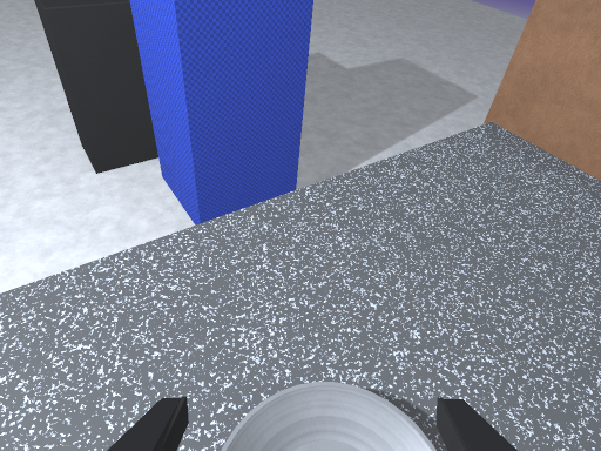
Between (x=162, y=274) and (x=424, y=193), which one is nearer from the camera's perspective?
(x=162, y=274)

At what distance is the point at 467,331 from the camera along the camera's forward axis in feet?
1.19

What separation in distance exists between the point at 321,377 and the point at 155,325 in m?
0.14

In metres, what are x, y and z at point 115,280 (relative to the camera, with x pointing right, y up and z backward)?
(-0.170, -0.050, -0.374)

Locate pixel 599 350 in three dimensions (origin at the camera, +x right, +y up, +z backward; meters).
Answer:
(0.265, -0.111, -0.360)

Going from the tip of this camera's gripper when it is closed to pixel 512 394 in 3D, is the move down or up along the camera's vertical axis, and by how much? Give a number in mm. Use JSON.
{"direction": "down", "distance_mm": 67}

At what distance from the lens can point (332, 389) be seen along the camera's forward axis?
0.959ft

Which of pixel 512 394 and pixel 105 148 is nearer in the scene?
pixel 512 394

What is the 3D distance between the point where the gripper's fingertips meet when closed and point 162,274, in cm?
27.2

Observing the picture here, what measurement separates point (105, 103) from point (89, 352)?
1.53 metres

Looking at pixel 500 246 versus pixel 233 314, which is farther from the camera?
pixel 500 246

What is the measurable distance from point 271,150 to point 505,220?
1.09 meters

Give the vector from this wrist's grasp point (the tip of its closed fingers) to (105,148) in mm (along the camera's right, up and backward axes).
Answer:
(-827, 391, -1564)

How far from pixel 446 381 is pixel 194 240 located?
0.881 feet

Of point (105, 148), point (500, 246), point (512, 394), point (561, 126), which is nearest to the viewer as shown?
point (512, 394)

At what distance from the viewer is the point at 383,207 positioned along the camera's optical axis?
48.4 centimetres

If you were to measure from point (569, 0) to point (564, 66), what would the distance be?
0.08 meters

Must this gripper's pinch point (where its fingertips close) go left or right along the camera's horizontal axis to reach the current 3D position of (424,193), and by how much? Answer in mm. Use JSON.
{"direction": "right", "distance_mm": 152}

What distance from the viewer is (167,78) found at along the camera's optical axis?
1249 millimetres

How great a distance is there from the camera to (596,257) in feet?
1.47

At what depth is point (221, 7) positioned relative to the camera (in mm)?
1071

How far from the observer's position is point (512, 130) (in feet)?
2.12

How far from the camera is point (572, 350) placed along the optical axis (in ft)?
1.17

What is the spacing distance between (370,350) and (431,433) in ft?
0.25

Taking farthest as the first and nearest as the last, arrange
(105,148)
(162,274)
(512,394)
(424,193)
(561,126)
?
(105,148) > (561,126) > (424,193) > (162,274) > (512,394)

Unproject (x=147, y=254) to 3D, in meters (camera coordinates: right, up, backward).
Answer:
(-0.151, -0.028, -0.400)

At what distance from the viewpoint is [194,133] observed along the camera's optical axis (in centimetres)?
125.4
